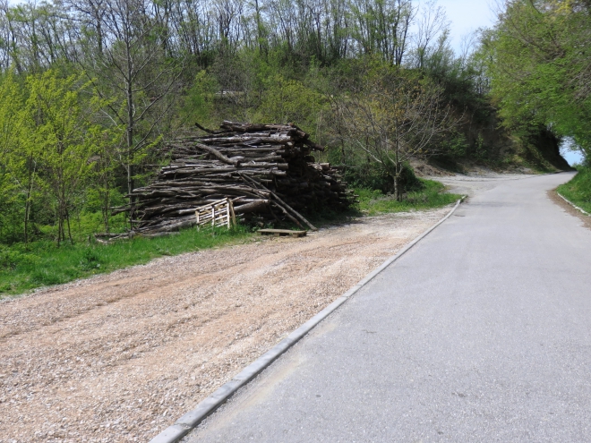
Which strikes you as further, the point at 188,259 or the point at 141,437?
the point at 188,259

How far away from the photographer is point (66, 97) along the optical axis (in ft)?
43.5

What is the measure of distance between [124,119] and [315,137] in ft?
46.7

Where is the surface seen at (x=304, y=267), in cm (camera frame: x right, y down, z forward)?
(19, 93, 991)

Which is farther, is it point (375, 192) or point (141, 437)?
point (375, 192)

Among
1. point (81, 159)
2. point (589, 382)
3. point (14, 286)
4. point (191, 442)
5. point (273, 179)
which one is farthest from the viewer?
point (273, 179)

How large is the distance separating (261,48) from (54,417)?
179 feet

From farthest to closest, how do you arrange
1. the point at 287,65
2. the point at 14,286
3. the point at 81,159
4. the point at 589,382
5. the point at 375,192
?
the point at 287,65 → the point at 375,192 → the point at 81,159 → the point at 14,286 → the point at 589,382

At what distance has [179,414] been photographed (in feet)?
12.4

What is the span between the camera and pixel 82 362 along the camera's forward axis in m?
4.91

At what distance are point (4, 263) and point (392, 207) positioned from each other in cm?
1718

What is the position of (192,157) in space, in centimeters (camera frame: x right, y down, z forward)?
(-387, -242, 1827)

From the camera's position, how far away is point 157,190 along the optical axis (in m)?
17.1

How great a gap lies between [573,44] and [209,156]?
15.3 metres

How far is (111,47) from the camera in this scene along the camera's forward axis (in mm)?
19203

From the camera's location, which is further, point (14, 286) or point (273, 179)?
point (273, 179)

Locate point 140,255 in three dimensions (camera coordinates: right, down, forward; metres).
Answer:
(-3.51, 0.77, 11.02)

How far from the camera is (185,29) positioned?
42375 millimetres

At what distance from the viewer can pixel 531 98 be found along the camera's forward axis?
1071 inches

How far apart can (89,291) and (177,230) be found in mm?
7378

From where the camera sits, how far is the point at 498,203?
994 inches

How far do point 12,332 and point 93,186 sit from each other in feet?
34.0

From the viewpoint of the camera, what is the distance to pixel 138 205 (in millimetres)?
17516
